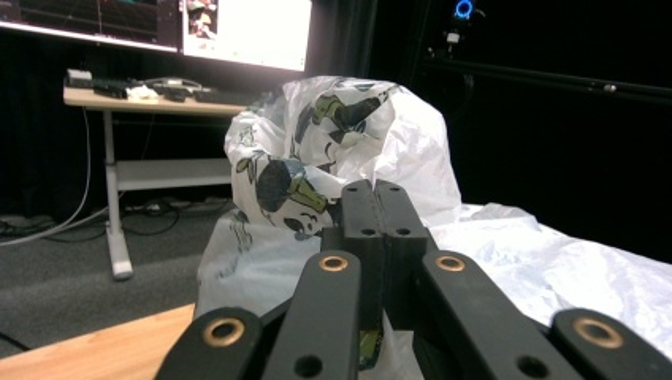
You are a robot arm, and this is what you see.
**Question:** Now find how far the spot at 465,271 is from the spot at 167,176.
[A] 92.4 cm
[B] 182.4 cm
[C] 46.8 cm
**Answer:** [B] 182.4 cm

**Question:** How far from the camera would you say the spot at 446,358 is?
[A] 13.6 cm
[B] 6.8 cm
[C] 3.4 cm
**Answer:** [B] 6.8 cm

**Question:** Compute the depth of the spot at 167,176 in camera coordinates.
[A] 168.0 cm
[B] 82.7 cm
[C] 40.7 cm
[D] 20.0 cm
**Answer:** [A] 168.0 cm

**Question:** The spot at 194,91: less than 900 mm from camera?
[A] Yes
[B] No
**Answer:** [B] No

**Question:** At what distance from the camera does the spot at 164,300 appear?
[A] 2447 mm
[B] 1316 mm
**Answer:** [B] 1316 mm

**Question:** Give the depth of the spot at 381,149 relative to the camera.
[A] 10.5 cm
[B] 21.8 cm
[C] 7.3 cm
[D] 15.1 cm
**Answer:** [D] 15.1 cm

